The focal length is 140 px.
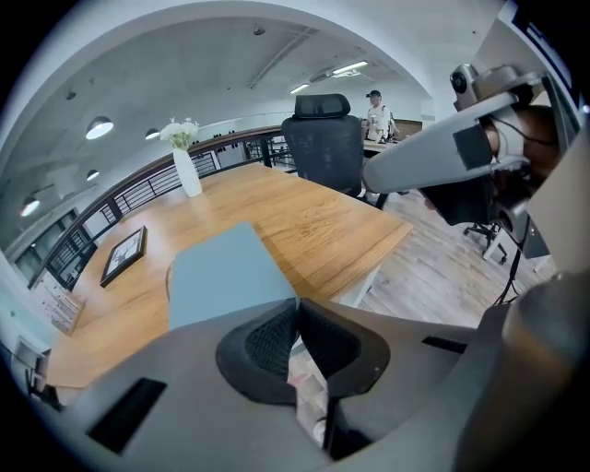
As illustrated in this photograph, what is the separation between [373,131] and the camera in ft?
5.810

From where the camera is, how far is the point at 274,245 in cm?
22.5

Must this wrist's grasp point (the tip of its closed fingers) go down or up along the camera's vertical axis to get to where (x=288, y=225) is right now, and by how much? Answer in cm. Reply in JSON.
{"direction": "up", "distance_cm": 7.0}

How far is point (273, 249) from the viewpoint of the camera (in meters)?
0.219

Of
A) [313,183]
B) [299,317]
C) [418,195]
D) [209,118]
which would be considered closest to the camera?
[299,317]

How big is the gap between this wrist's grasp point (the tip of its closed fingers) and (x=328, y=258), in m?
0.093

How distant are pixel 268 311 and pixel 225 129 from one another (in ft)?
24.172

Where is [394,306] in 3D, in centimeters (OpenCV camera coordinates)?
(65.5, 48.5, 76.0)

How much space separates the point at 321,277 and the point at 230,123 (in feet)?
23.932

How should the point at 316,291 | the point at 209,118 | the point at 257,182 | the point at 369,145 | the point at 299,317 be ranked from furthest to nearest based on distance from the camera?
the point at 209,118 > the point at 369,145 > the point at 257,182 > the point at 316,291 > the point at 299,317

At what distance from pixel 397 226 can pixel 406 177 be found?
0.688ft

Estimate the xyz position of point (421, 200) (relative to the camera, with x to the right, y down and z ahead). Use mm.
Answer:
(2077, -559, 1817)

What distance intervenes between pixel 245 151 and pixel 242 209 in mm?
6381

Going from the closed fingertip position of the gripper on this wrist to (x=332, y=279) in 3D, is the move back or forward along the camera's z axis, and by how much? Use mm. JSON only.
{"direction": "forward", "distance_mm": 56}

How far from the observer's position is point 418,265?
3.149ft

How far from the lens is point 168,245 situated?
25.5 centimetres

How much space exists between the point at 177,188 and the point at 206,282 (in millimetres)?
928

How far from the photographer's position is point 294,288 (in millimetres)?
163

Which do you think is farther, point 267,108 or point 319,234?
point 267,108

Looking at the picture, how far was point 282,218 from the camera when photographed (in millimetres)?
289

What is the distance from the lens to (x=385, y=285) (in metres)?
0.890

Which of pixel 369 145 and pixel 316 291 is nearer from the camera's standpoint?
pixel 316 291

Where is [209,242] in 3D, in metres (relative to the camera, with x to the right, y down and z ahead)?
(-0.147, 0.015, 0.215)

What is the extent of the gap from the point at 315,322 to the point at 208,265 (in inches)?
6.49

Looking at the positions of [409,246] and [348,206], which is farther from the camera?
[409,246]

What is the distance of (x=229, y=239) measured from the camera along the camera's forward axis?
219 millimetres

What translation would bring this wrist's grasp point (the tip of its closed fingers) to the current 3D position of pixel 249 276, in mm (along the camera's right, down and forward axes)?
(-64, -3, 50)
